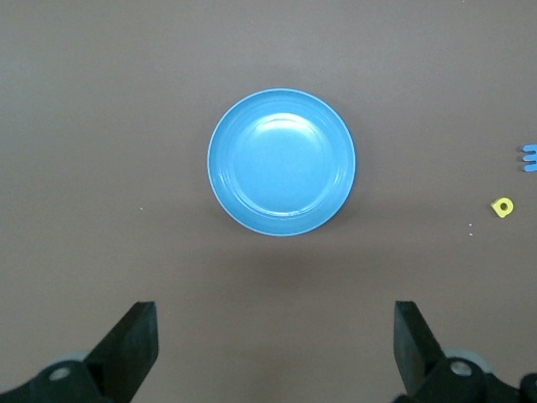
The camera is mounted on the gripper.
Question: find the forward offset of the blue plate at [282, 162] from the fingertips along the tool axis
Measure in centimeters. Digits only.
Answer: 39.3

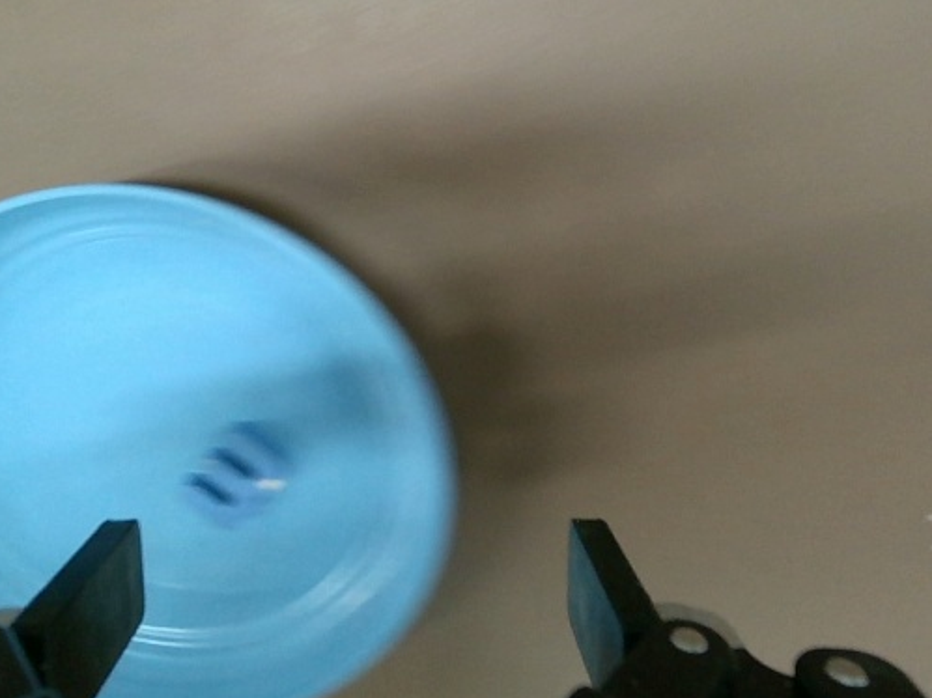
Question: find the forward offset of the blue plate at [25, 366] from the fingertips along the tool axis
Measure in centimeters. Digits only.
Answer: 8.0

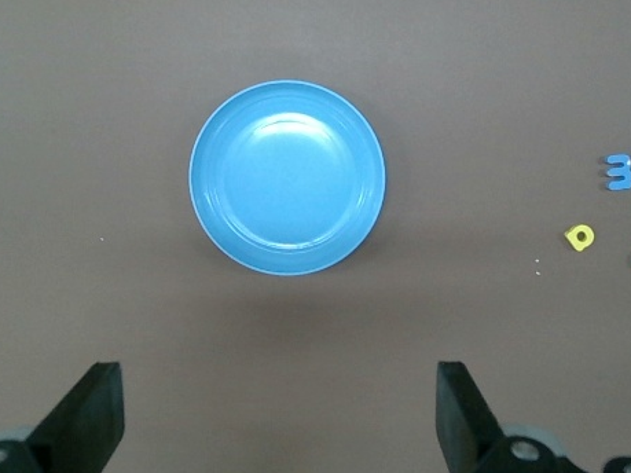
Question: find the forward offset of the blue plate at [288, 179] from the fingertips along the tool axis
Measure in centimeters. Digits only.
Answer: 39.3

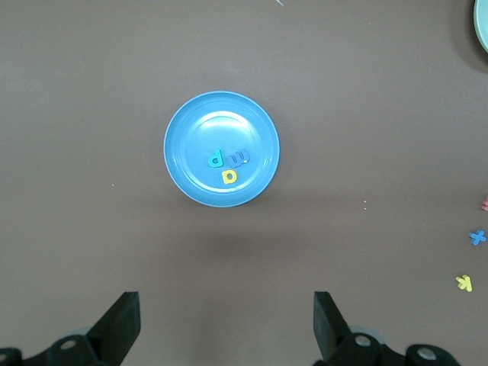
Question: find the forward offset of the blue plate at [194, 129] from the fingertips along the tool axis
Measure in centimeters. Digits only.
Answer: 36.0

